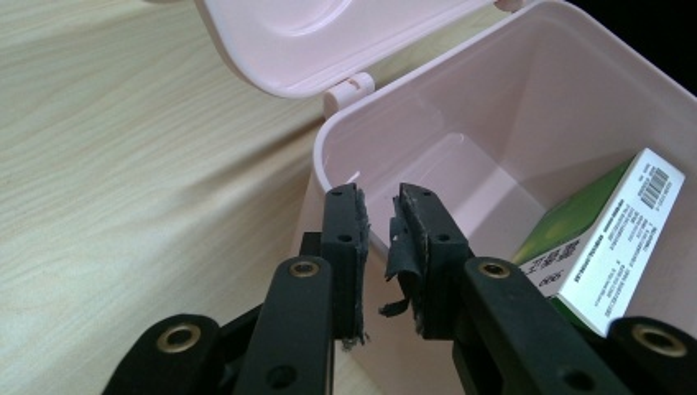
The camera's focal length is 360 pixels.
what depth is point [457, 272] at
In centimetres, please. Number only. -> 7.9
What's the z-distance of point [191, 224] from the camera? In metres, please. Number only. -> 0.224
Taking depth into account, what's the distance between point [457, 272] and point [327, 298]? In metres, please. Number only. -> 0.031
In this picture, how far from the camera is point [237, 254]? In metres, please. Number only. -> 0.223
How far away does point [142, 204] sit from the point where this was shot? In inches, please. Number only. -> 8.7
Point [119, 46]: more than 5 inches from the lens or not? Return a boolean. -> true
